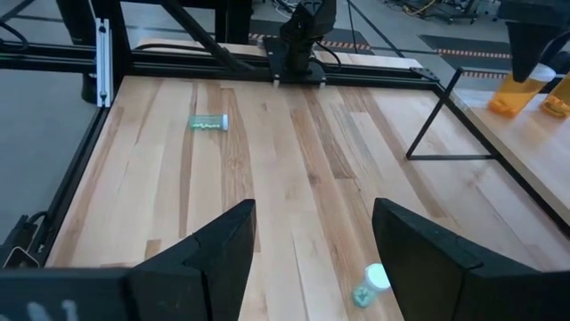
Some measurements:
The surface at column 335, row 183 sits 0.46 m from the camera.
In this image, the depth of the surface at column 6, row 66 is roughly 0.53 m.
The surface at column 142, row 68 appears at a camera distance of 0.58 m.
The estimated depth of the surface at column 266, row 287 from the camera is 0.33 m.
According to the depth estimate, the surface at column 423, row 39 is 3.49 m from the camera.
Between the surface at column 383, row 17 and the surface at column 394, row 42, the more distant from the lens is the surface at column 383, row 17.
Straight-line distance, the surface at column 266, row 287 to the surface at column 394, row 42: 3.53 m.
